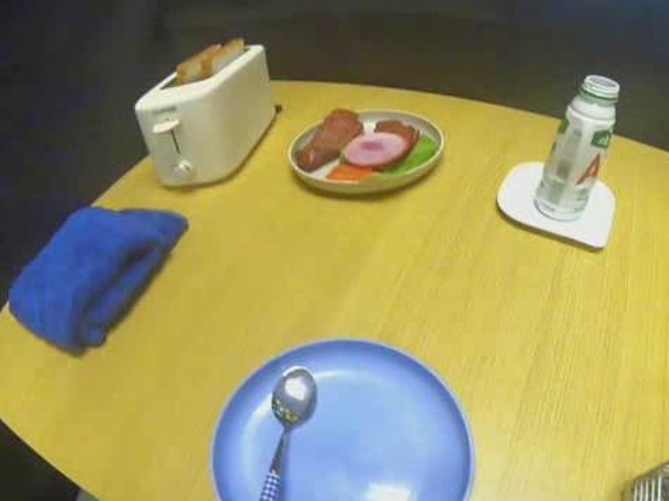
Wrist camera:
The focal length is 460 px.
Operator: Which has more distance from the camera: the blue plate at (362, 451) or the white coaster at (564, 230)?
Robot: The white coaster is deeper.
Operator: distance camera the wooden table at (524, 345)
Robot: Roughly 37.4 cm.
Operator: the camera and the point at (493, 169) more than 30 cm apart? (yes/no)
Robot: yes
Operator: I want to know how far the point at (576, 182) is from the camera.
Robot: The camera is 44.3 cm from the point at (576, 182).
Operator: What is the depth separation between the point at (157, 458) and the point at (537, 35), the farther of the two?
Robot: Just about 26.3 cm.
Operator: Say the depth of the point at (421, 480).
Robot: It's roughly 29.0 cm from the lens.
Operator: what is distance of the point at (195, 380) to the camera
Robot: It's roughly 40.9 cm from the lens.
Operator: I'd like to know the distance between the white coaster at (564, 230) and the blue plate at (362, 451).
Robot: Somewhere around 35.1 cm.
